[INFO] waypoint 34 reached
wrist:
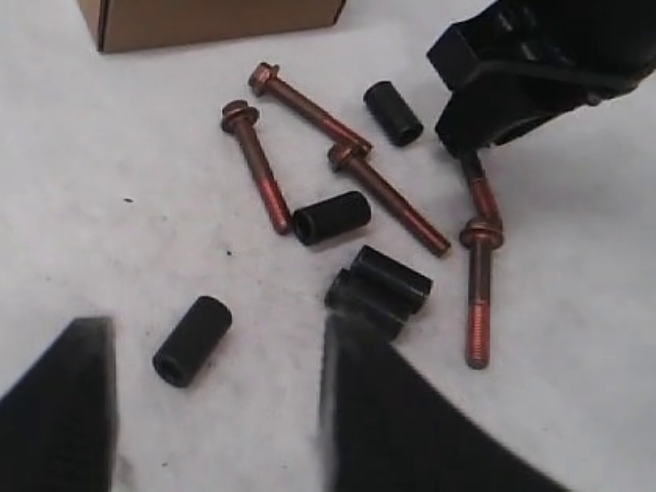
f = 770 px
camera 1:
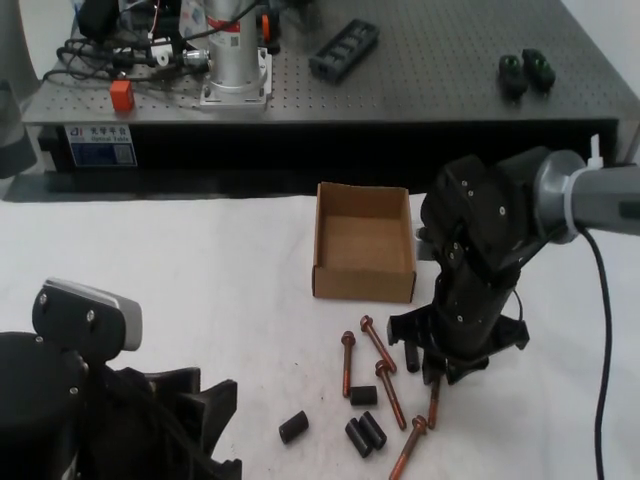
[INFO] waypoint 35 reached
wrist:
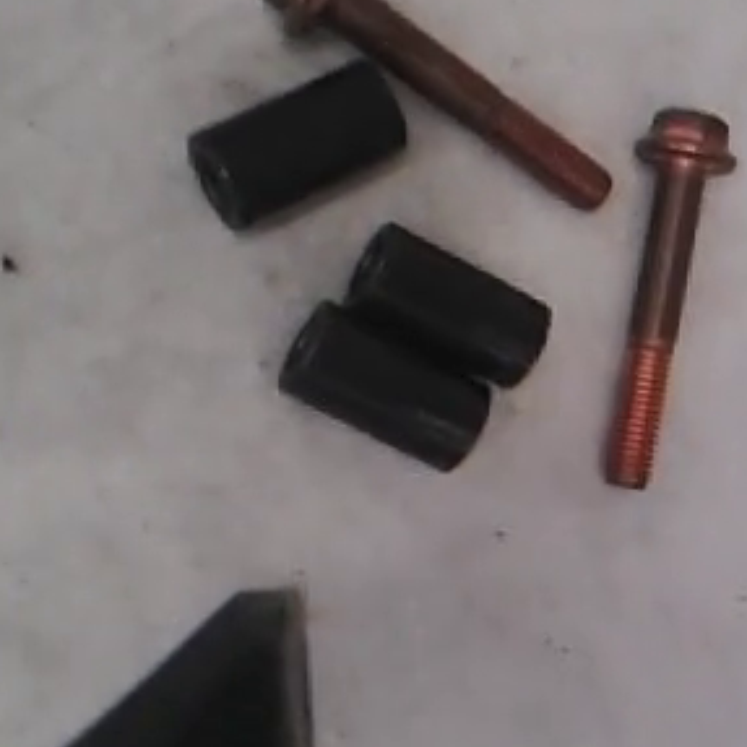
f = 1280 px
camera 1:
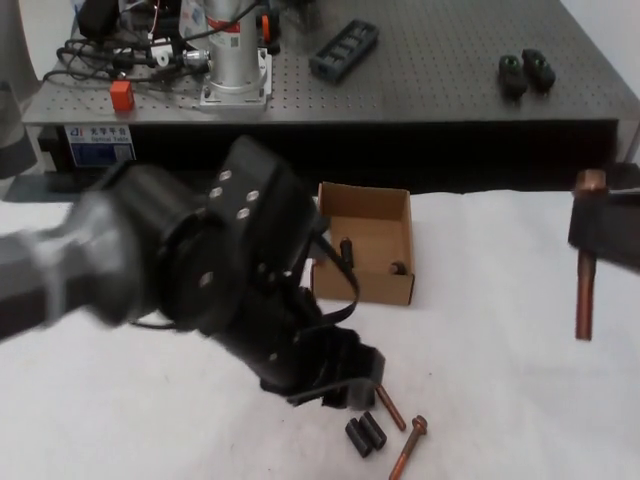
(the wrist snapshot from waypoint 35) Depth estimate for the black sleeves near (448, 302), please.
The camera sees the black sleeves near (448, 302) at a depth of 22.6 cm.
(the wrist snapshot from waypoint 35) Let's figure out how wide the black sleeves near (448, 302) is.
The width across the black sleeves near (448, 302) works out to 1.6 cm.
